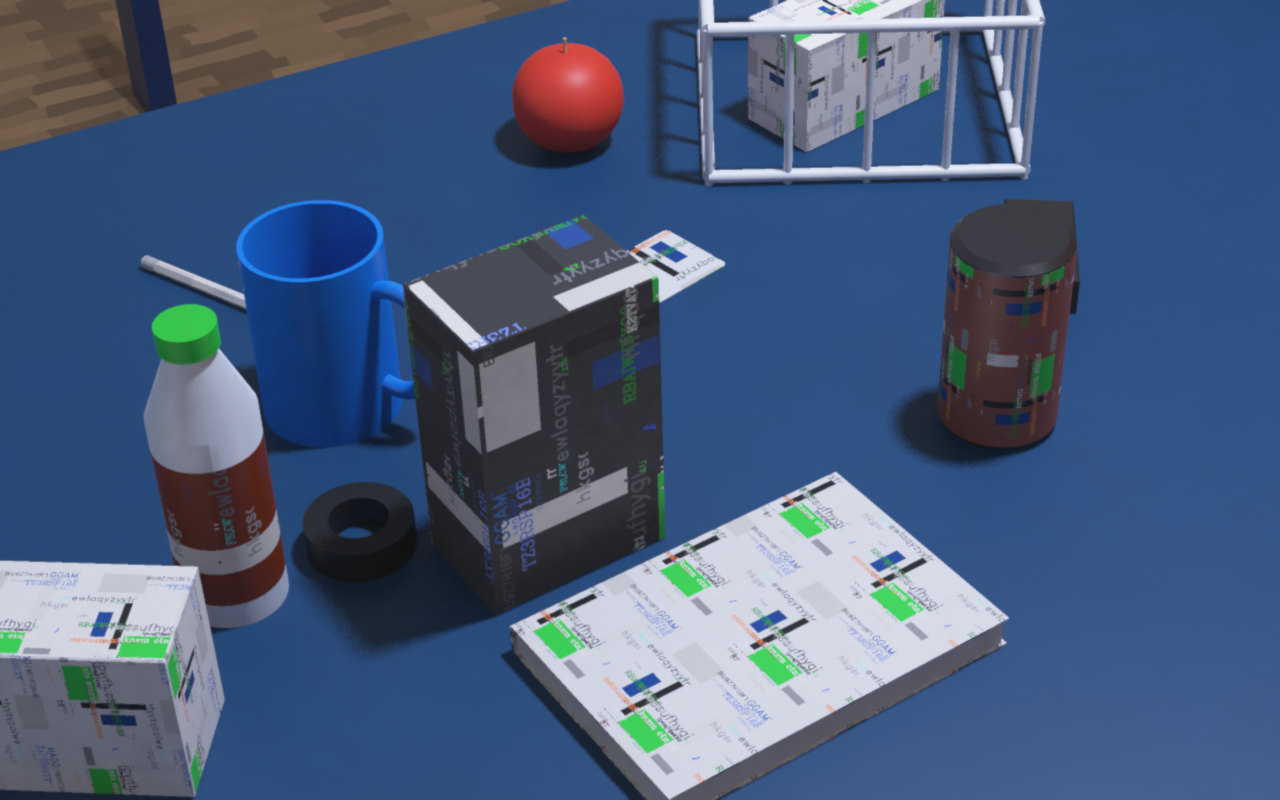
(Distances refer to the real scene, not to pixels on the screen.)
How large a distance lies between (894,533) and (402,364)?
322 mm

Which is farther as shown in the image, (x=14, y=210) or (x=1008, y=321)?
(x=14, y=210)

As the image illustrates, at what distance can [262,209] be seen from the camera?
55.50 inches

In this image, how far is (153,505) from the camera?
3.875 feet

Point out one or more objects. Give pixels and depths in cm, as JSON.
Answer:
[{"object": "mug", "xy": [322, 322], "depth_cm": 116.4}, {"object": "pencil", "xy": [193, 281], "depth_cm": 133.6}]

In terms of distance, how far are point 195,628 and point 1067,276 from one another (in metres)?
0.477

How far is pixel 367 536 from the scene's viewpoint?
1.128m

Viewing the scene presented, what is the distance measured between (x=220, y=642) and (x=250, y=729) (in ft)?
0.211

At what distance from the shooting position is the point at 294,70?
3369 millimetres

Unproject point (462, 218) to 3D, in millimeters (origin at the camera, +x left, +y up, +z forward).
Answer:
(113, 115, 1395)

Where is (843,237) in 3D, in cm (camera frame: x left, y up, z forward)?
(-12.7, 10.1, 136.7)

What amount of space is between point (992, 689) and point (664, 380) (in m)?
0.295

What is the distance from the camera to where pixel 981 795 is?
1.004 metres

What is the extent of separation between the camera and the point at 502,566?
3.572ft

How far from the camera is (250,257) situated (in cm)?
119.5

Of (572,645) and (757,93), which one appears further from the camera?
(757,93)

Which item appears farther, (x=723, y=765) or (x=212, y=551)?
(x=212, y=551)

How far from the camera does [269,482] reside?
3.540 ft
